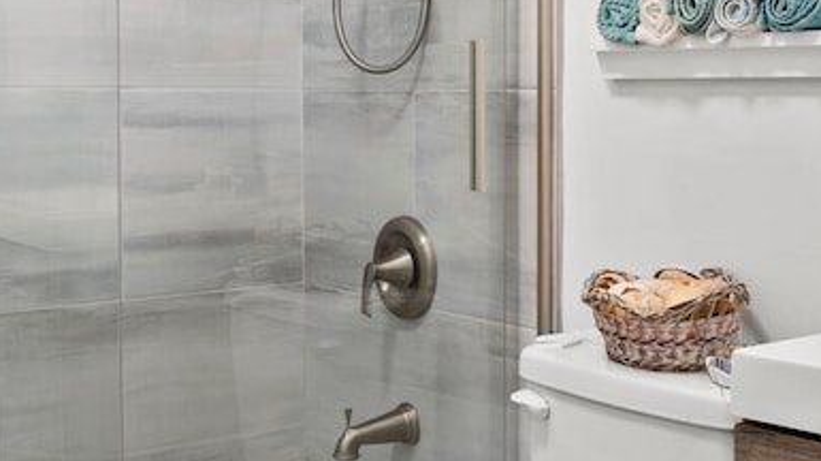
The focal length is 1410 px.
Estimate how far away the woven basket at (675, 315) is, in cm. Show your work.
Edges: (583, 302), (749, 302)
Real size ≈ 21.3 cm
Apparent size = 749 - 583 = 166 px
Distance from the camera = focal length · real size / apparent size = 1410 · 21.3 / 166 = 180.9 cm
